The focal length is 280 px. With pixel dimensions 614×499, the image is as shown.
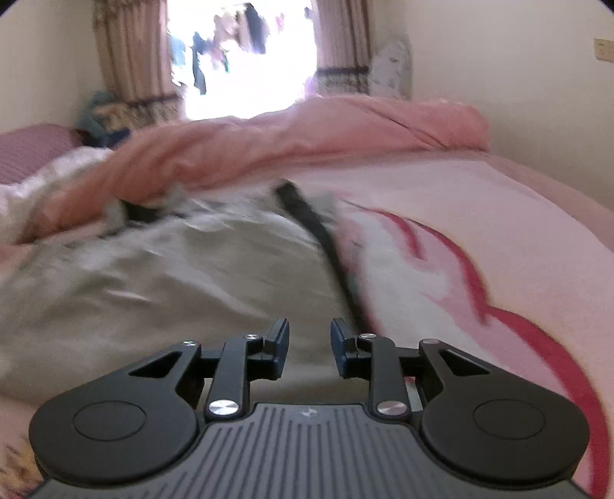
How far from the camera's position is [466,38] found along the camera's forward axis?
3.475 ft

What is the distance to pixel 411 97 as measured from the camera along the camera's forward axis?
1890mm

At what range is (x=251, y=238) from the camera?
0.905 ft

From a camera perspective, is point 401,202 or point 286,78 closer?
point 401,202

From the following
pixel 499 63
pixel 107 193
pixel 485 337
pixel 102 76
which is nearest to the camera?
pixel 485 337

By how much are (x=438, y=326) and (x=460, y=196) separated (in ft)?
0.88

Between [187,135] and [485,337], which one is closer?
[485,337]

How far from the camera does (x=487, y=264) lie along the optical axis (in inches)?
9.55

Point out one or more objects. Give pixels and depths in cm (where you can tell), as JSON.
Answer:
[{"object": "duvet", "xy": [291, 138], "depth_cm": 66.8}, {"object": "bedsheet", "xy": [479, 215], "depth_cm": 32.5}, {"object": "dark strip", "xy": [318, 238], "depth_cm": 25.3}, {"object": "bright window", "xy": [245, 57]}]

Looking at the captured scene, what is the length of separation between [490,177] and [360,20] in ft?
7.32

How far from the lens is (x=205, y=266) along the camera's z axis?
0.815ft

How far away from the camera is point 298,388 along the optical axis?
154mm

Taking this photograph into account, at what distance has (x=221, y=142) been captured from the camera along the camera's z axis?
2.154 feet

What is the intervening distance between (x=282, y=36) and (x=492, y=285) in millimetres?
2983

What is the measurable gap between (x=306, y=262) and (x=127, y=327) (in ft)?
0.55

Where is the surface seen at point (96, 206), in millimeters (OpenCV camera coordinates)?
(-537, -126, 576)

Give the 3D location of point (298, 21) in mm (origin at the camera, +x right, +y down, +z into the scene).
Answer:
(-87, -2276, 2086)

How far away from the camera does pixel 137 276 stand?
9.42 inches
